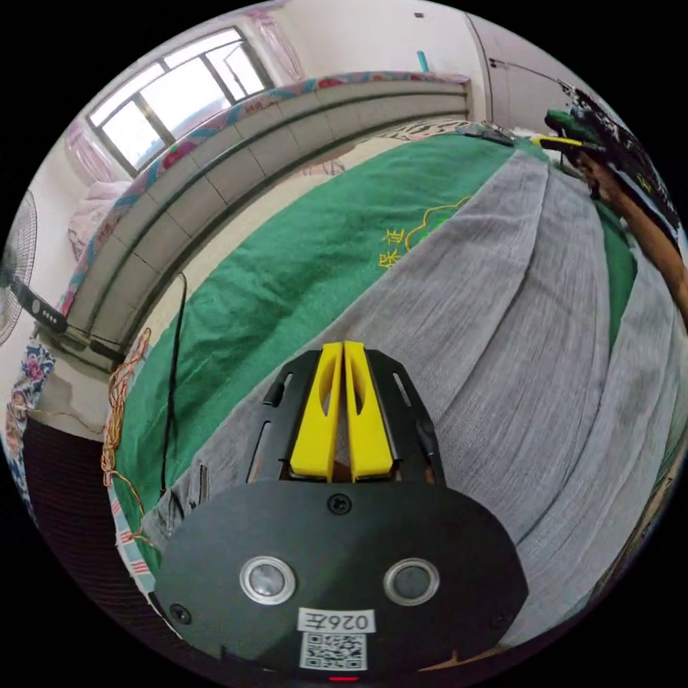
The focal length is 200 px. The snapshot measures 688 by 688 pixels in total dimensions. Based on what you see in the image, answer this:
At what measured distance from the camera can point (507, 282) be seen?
13.5cm

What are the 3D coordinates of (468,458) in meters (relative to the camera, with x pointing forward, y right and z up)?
(0.107, 0.080, -0.070)

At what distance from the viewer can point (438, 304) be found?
0.148m

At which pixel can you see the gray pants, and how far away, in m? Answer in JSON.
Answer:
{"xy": [502, 300], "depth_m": 0.133}

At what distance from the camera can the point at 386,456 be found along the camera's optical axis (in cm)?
6.5

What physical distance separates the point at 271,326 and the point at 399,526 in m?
0.213

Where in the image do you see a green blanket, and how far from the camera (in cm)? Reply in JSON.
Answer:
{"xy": [302, 257], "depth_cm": 22.5}

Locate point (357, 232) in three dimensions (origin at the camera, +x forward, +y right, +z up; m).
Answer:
(0.220, 0.015, 0.141)

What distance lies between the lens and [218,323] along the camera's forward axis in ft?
0.745

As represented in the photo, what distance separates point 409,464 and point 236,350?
218 mm

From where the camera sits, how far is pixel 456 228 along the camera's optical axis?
0.164 meters

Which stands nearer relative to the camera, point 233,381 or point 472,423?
point 472,423

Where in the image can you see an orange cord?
(118, 402)

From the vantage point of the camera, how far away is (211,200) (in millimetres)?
589

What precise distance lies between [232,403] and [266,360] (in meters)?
0.061

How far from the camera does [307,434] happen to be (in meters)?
0.072

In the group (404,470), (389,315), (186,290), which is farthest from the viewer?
(186,290)

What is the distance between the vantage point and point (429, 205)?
0.692ft

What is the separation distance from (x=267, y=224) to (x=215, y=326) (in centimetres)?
18.2

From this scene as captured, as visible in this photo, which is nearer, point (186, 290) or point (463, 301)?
point (463, 301)

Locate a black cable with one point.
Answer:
(173, 372)
